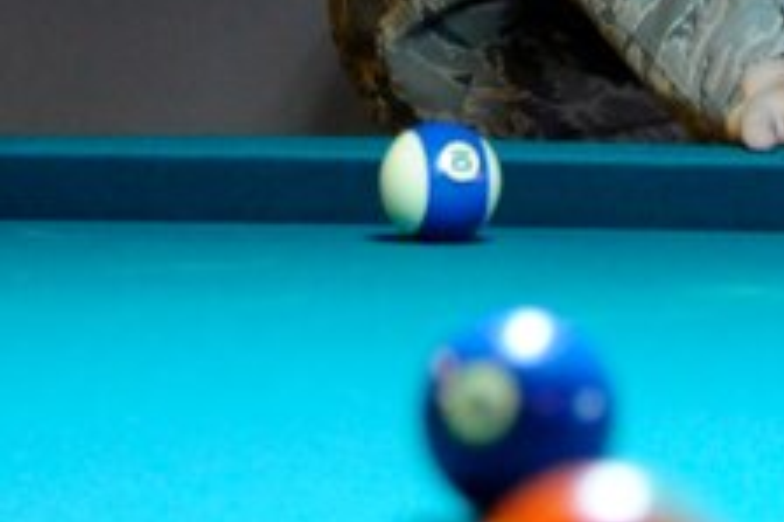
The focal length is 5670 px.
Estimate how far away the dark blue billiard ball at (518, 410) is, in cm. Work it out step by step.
Edge pixels: (427, 446), (603, 359)
Actual size ≈ 6.7 cm
Apparent size = sqrt((603 - 427)^2 + (446 - 359)^2) = 196 px
Depth = focal length * actual size / apparent size = 5670 * 6.7 / 196 = 193.8 cm
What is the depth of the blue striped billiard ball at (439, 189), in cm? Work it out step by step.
Edge pixels: (378, 180), (502, 180)
Actual size ≈ 5.9 cm
Apparent size = 502 - 378 = 124 px
Depth = focal length * actual size / apparent size = 5670 * 5.9 / 124 = 269.8 cm
